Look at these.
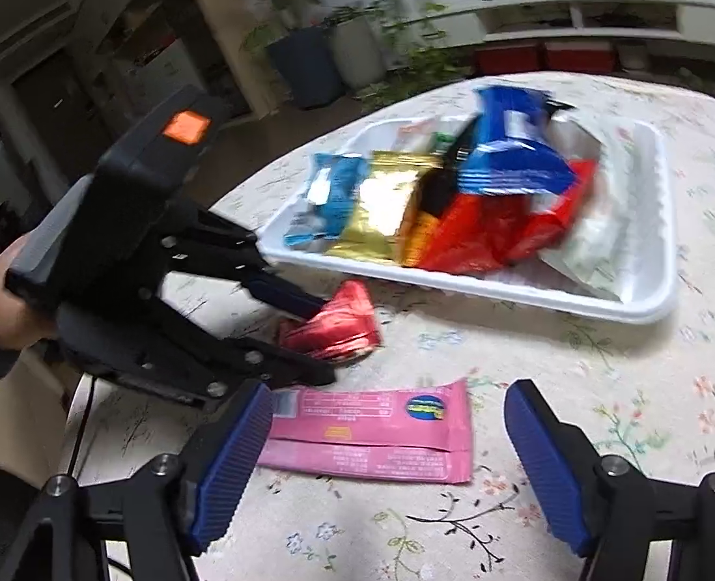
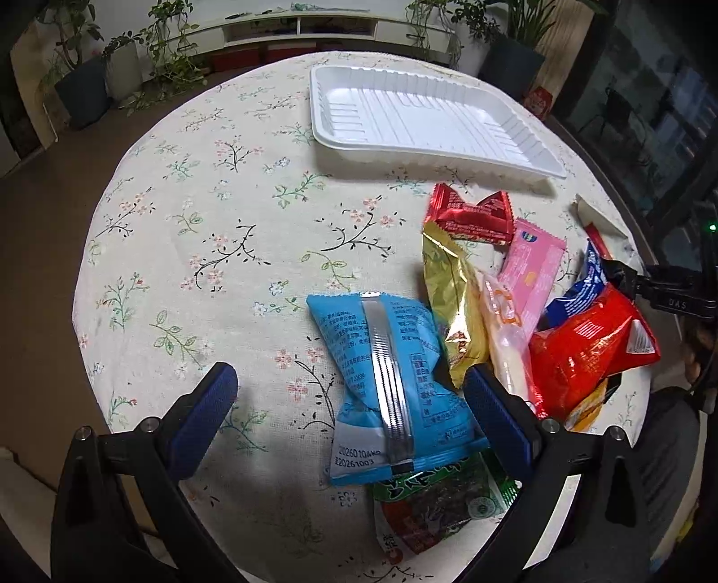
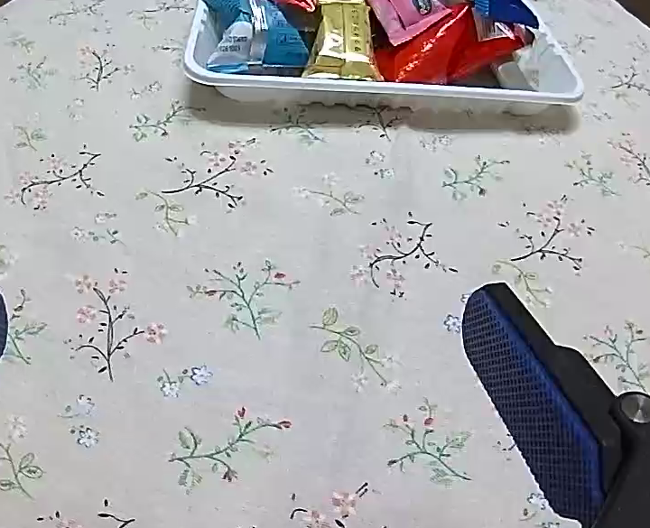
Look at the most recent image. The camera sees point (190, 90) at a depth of 34 cm.
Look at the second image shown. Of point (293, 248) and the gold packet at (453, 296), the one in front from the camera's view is the gold packet at (453, 296).
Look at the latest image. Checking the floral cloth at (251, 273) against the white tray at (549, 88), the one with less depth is the floral cloth.
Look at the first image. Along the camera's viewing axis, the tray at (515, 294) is 16 cm out.
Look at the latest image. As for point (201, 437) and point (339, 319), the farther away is point (339, 319).
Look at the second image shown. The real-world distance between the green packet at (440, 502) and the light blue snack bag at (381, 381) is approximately 7 cm.
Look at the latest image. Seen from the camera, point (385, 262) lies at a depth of 27 cm.
